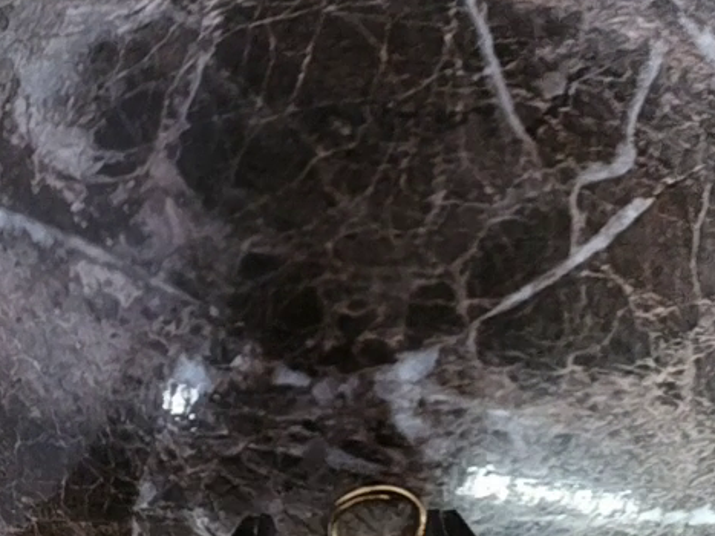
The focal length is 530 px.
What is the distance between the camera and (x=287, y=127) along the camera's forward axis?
9.4 cm

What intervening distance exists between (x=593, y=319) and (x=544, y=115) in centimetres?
4.2

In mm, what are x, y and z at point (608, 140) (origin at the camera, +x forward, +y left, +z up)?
(96, -51, 25)

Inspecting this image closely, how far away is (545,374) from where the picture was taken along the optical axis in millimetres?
103

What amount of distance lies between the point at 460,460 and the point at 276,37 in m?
0.092

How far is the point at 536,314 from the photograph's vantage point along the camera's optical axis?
0.100m

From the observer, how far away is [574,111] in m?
0.095

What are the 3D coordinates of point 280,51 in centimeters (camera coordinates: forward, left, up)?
(9.1, 1.4, 4.0)

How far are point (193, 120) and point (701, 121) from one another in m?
0.107

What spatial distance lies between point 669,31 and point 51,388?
0.156 m

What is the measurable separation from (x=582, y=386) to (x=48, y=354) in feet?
0.375

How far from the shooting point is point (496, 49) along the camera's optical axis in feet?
0.304

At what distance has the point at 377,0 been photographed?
90 millimetres

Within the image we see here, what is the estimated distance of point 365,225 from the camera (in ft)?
0.317

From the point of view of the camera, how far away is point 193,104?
92 mm

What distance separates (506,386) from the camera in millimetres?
102

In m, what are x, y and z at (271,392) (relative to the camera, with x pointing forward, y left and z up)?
(0.101, 0.017, -0.025)

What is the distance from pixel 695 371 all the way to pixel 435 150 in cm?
8.0
